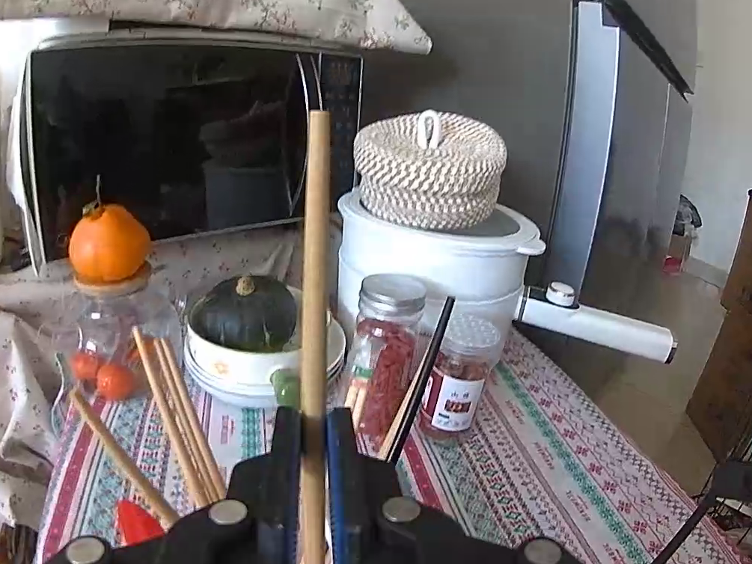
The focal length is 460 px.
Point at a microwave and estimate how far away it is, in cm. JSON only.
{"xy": [184, 127], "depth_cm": 49.7}
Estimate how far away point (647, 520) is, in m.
0.307
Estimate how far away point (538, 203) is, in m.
0.610
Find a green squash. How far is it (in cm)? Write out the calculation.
Location: (251, 313)
Endpoints: (243, 276), (243, 351)
Span in the image = 351 - 276 = 75 px
Physical span: about 7.6 cm
Depth = focal length * physical span / span in the image = 460 * 7.6 / 75 = 46.6 cm
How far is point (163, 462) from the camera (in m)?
0.377
